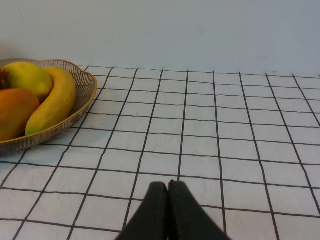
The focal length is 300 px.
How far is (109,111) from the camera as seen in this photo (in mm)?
488

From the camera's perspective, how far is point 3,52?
2.067 feet

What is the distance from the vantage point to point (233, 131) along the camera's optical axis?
442mm

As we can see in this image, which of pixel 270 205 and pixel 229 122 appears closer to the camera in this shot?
pixel 270 205

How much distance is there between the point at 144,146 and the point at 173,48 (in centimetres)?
24.9

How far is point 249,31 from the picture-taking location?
21.72 inches

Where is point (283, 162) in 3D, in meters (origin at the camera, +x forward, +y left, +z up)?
(0.386, -0.157, -0.055)

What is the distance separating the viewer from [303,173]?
37.1cm

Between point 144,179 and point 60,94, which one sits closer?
point 144,179

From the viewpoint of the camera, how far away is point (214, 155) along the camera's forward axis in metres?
0.40

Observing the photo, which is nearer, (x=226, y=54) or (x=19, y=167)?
(x=19, y=167)

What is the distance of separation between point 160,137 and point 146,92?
13.6cm

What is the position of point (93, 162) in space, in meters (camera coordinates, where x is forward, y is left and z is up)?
(0.386, 0.084, -0.055)

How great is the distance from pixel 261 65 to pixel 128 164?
1.161ft

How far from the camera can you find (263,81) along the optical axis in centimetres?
57.3

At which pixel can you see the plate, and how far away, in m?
[84, 88], 0.482 m

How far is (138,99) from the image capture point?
518 mm

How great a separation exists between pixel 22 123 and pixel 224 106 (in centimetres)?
30.6
